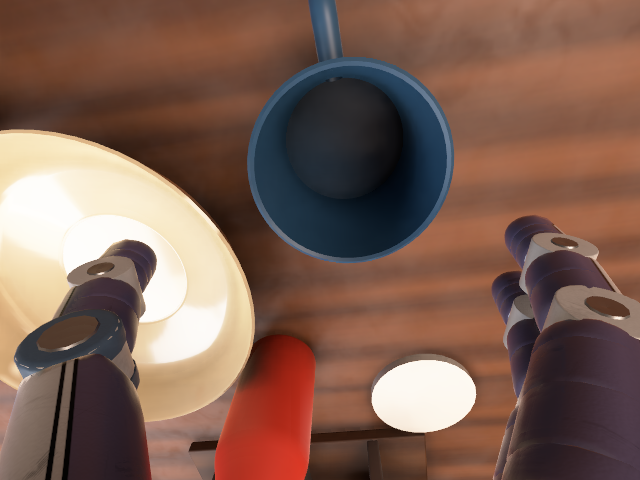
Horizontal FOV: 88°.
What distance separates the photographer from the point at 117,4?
203 mm

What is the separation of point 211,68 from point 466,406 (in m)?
0.37

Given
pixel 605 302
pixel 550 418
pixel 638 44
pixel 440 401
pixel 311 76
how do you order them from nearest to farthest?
1. pixel 550 418
2. pixel 605 302
3. pixel 311 76
4. pixel 638 44
5. pixel 440 401

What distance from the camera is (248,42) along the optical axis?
208mm

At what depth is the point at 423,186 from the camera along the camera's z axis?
0.17 meters

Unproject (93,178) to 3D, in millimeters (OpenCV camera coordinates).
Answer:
(-160, -44, 233)

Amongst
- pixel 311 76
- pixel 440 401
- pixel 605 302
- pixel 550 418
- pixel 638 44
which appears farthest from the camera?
pixel 440 401

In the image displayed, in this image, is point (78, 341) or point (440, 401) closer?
point (78, 341)

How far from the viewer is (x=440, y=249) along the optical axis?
0.862 ft

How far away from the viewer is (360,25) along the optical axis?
0.20 m

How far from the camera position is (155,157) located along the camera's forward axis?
9.50 inches

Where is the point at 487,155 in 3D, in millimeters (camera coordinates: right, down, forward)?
(117, -59, 231)

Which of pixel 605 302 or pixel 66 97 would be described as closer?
pixel 605 302

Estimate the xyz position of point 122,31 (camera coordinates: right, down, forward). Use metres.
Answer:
(-0.125, -0.132, 0.209)

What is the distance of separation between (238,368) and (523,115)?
270 mm

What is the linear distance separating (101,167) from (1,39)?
0.324ft

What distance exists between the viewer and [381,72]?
136 millimetres

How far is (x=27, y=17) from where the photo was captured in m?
0.21

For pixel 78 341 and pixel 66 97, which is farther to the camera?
pixel 66 97

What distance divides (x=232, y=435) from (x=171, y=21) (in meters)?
0.27

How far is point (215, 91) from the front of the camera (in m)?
0.22

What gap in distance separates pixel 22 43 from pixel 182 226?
0.15 metres

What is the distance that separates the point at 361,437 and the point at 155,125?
35.1cm
